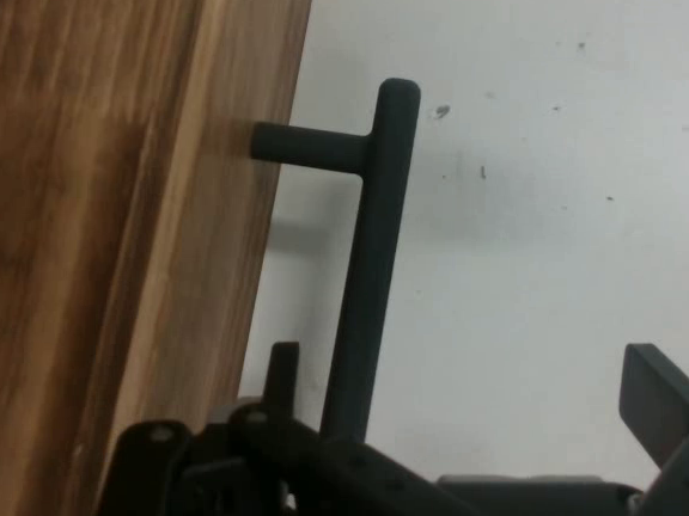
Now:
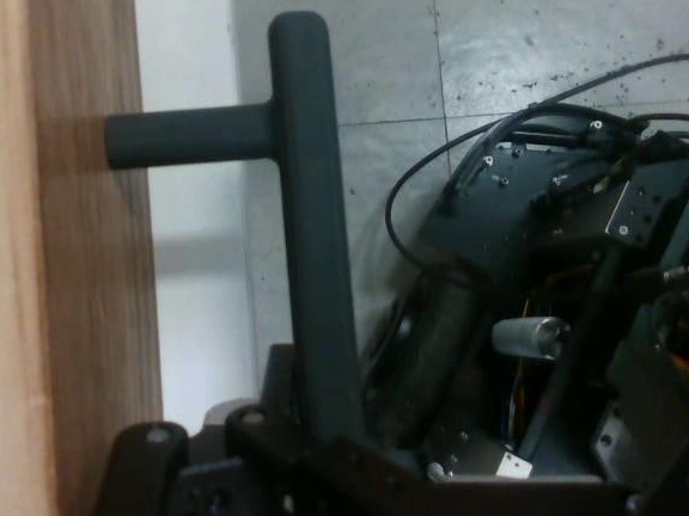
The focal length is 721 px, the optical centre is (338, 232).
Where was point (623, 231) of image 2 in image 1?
out of view
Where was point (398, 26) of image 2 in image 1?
out of view
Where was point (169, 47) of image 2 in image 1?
out of view
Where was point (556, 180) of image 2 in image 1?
out of view
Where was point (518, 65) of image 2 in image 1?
out of view
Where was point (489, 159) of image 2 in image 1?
out of view
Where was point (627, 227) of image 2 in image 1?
out of view
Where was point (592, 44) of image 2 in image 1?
out of view
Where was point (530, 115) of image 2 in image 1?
out of view
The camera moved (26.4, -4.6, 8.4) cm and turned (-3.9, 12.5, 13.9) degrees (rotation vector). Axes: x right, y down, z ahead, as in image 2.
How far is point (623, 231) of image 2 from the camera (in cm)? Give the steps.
Match in image 1: out of view, so can't triangulate
Depth ≈ 55.5 cm
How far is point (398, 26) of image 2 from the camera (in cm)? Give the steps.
Match in image 1: out of view, so can't triangulate
Depth ≈ 85.2 cm
